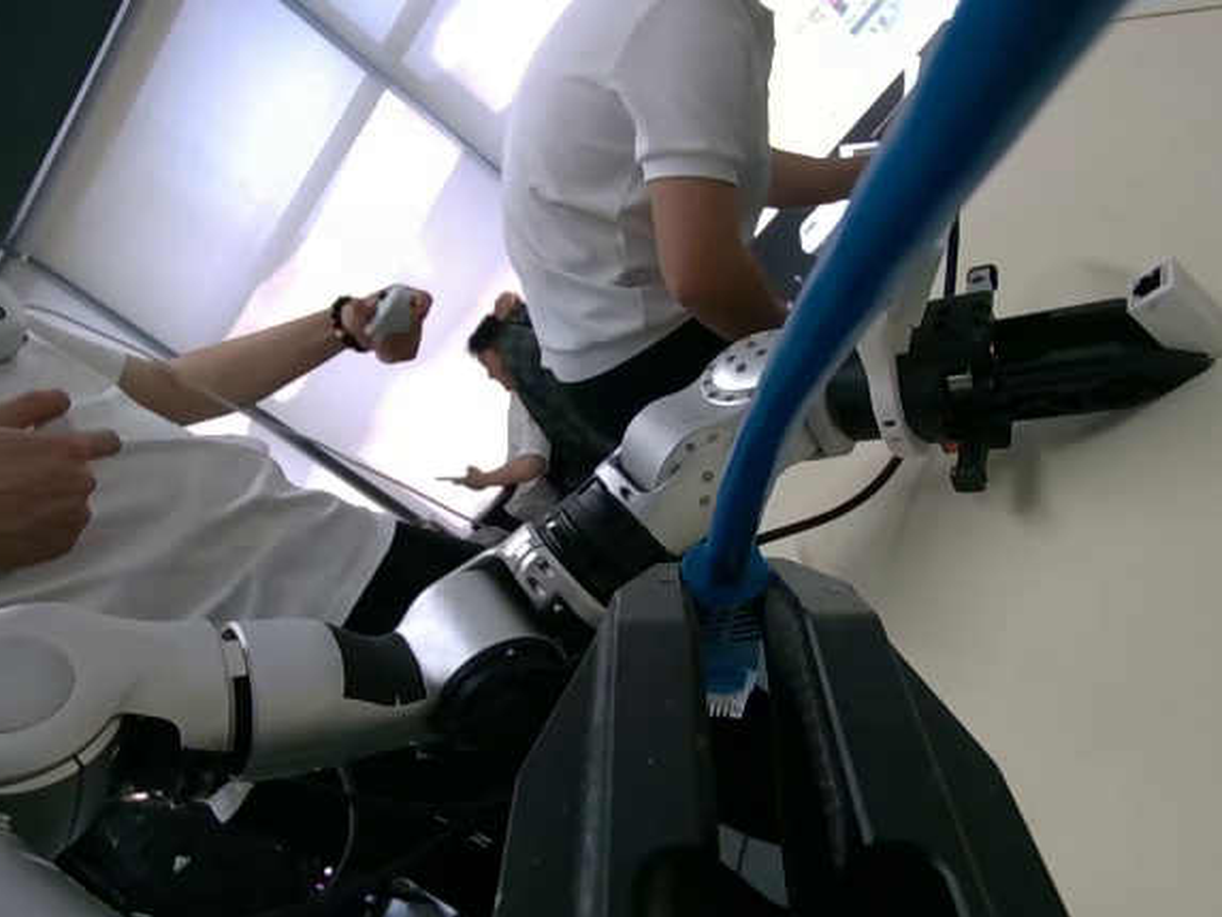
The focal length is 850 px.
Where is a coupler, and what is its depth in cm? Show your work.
Location: (1182, 312)
Opposite edges: (1140, 275), (1220, 355)
Span in the image = √((1220 - 1140)² + (355 - 275)²) = 113 px
Actual span ≈ 4.1 cm
Distance from the camera = focal length · actual span / span in the image = 850 · 4.1 / 113 = 30.8 cm
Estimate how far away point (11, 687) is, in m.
0.271
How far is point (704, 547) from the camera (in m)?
0.096
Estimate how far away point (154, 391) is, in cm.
92.8
